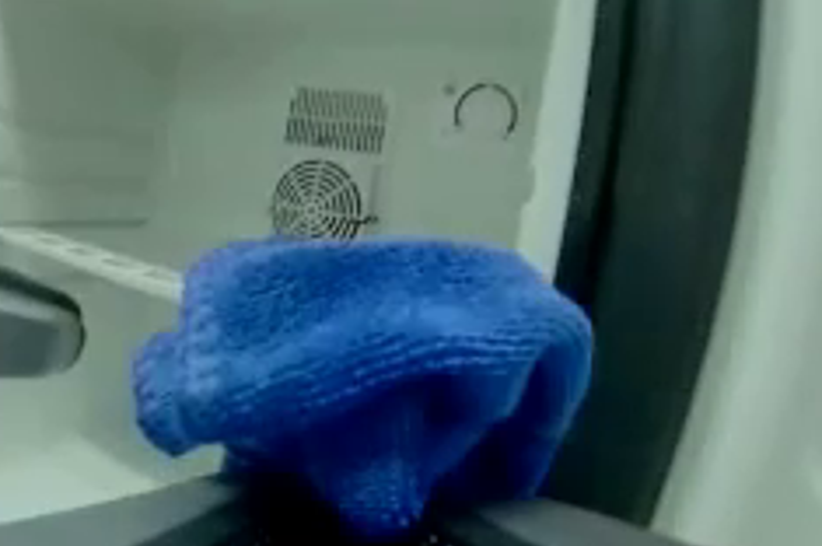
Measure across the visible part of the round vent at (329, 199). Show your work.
Real size: about 7.6 cm
Edge pixels: (274, 196), (362, 201)
Size in the image = sqrt((362 - 274)^2 + (201 - 196)^2) = 88 px
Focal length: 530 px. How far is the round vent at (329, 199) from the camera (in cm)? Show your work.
Depth = focal length * real size / size in the image = 530 * 7.6 / 88 = 45.8 cm
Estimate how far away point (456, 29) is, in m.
0.347
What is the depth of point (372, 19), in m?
0.355
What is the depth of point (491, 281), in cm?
8.3
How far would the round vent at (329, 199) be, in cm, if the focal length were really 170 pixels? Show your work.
Depth = focal length * real size / size in the image = 170 * 7.6 / 88 = 14.7 cm
